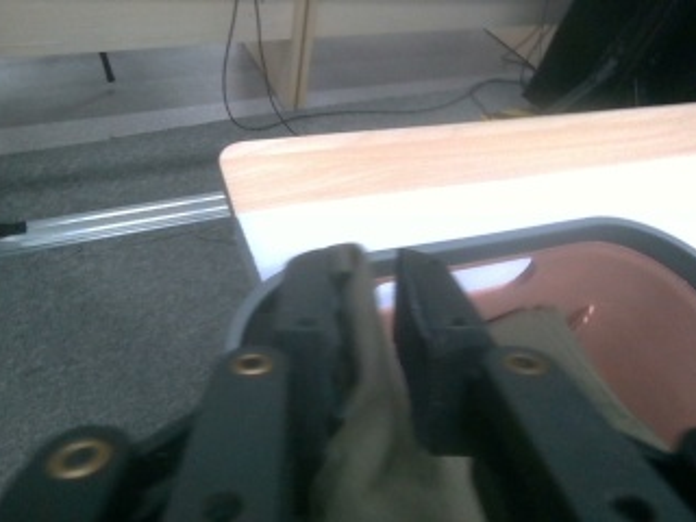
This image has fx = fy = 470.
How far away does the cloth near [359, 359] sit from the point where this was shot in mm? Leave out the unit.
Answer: 96
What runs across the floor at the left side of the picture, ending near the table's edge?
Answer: It is a shiny silver metallic strip or bar.
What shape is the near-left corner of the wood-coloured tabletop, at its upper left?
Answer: The corner is rounded.
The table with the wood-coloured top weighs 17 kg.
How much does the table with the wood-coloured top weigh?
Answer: 17 kg
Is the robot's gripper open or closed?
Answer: The gripper is mostly closed, with fabric pinched between its fingers.
